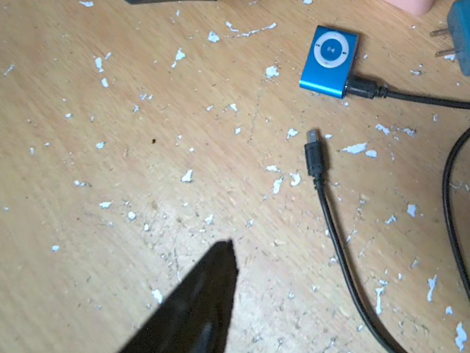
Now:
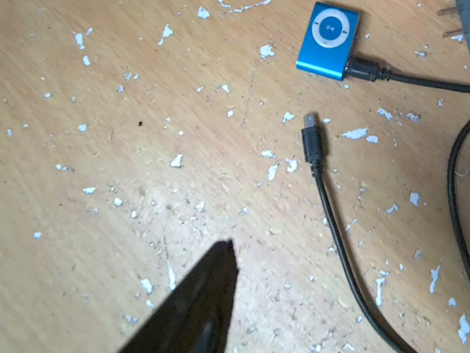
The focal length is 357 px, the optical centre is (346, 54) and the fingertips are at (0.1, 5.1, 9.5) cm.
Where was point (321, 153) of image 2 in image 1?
[323, 167]
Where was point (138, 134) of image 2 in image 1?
[151, 151]
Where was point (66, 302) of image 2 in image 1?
[80, 313]
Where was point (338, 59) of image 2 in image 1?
[338, 78]
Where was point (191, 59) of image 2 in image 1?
[202, 80]
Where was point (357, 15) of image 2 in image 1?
[356, 37]
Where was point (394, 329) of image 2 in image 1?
[393, 337]
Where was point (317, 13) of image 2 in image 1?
[319, 35]
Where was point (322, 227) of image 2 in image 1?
[324, 238]
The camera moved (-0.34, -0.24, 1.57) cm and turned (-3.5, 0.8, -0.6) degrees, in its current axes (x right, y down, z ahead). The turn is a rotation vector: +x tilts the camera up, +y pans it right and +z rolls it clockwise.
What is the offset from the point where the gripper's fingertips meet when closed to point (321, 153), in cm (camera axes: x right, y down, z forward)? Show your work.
Match in image 1: (323, 167)
Lens distortion: small, but non-square pixels can throw off triangulation
Estimated depth ~ 19.9 cm
Right of the camera ~ -1.4 cm
Down from the camera ~ 5.1 cm
From the fingertips = (right, down, depth) - fingertips = (-1.4, 5.1, 19.9) - (0.1, 5.1, 9.5) = (-1.5, 0.0, 10.4) cm
Between the fingers? no
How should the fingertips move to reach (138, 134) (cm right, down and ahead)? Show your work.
Match in image 1: (151, 151)
Lens distortion: small
With the camera's turn undone = (151, 151) rotated by (3.5, -0.8, 0.6) degrees = (146, 127)
Disparity in x = 146 - 138 = 8 px, too small to triangulate
Estimated depth ~ 21.6 cm
Right of the camera ~ -12.7 cm
Down from the camera ~ 4.5 cm
From the fingertips = (right, down, depth) - fingertips = (-12.7, 4.5, 21.6) - (0.1, 5.1, 9.5) = (-12.8, -0.6, 12.1) cm
Between the fingers? no
